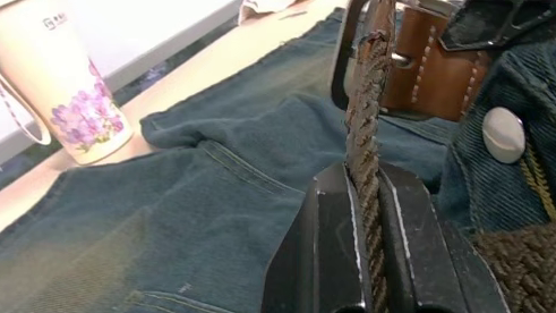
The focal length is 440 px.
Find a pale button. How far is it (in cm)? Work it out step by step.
Pixel: (503, 134)
Edge pixels: (503, 108), (503, 162)
Size in the image = 162 - 108 = 54 px
Real size ≈ 1.6 cm
Distance = focal length · real size / size in the image = 440 · 1.6 / 54 = 13.0 cm
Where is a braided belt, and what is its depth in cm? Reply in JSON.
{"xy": [364, 123], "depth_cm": 8.6}
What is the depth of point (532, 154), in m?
0.127
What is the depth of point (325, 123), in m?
0.300
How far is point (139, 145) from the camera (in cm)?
40.9
